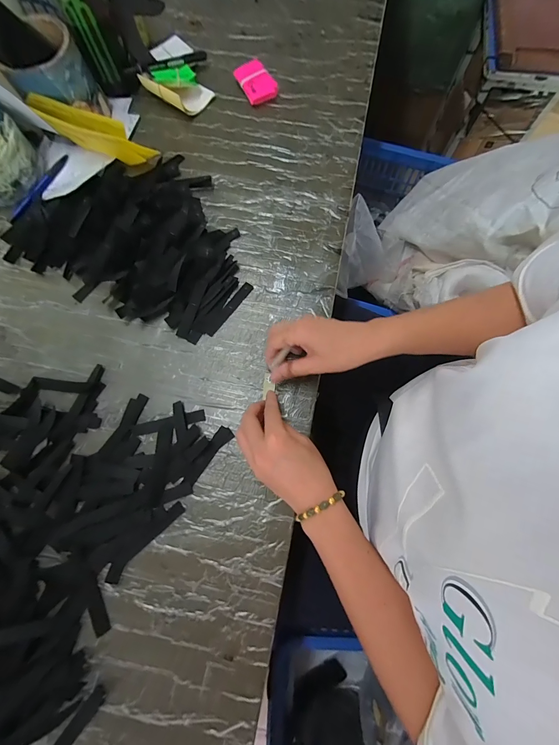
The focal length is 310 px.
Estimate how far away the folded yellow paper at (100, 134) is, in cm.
46.1
